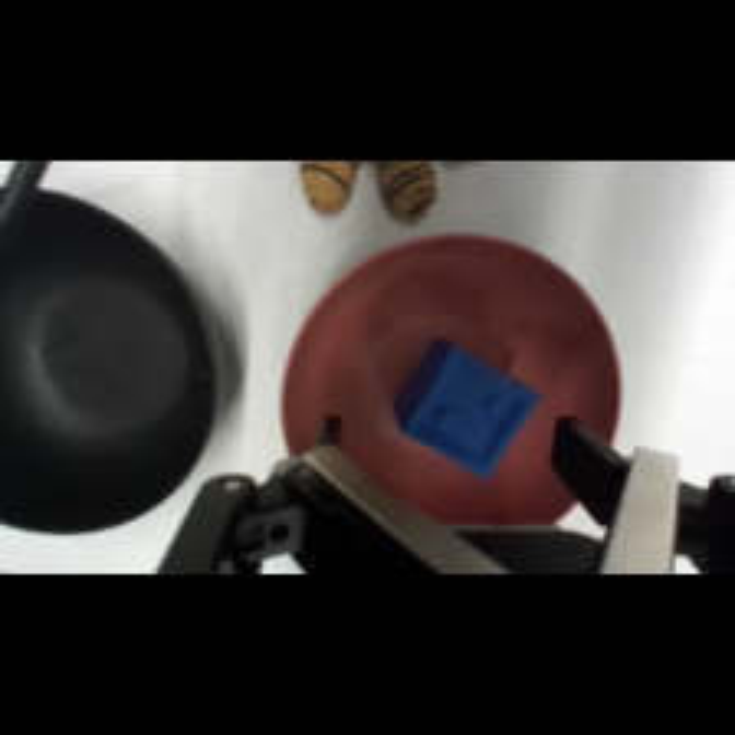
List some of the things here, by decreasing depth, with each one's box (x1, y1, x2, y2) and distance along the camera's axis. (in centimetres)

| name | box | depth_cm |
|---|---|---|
| black bowl | [0, 194, 217, 535] | 24.9 |
| red bowl | [282, 236, 620, 525] | 23.4 |
| tiger plush toy | [302, 161, 436, 220] | 21.0 |
| blue cube | [397, 341, 541, 476] | 20.4 |

